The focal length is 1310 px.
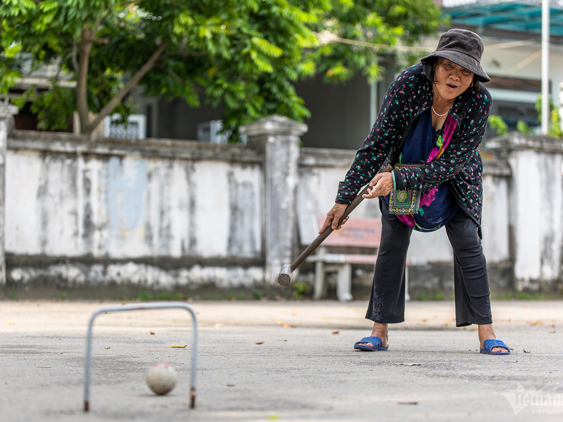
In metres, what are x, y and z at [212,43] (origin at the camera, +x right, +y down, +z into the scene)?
(-0.88, -2.13, 16.56)

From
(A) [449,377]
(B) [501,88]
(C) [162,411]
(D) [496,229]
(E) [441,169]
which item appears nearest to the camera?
(C) [162,411]

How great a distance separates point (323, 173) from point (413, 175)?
9.84 m

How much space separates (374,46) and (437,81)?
18.6 meters

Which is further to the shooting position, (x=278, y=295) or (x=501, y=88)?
(x=501, y=88)

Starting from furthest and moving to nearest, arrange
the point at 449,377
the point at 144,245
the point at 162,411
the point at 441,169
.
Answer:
the point at 144,245
the point at 441,169
the point at 449,377
the point at 162,411

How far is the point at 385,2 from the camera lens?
2597cm

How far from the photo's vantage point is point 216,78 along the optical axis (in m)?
18.9

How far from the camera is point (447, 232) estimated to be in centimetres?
817

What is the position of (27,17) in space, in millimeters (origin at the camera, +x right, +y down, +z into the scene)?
(-2772, -2113, 14244)

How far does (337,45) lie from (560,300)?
8849 mm

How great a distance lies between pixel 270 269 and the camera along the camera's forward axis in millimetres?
16125

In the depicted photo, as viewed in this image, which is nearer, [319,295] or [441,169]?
[441,169]

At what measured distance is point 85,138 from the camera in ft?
49.0

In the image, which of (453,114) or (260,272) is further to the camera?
(260,272)

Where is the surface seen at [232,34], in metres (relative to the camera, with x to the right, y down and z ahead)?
(-0.65, -2.35, 17.40)

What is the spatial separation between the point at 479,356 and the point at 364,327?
3.80m

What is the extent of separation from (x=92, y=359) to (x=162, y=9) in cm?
1107

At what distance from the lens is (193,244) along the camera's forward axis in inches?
617

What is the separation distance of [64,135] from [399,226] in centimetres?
749

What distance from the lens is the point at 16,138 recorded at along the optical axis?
1445cm

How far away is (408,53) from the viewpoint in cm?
2733

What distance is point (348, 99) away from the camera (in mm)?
32160
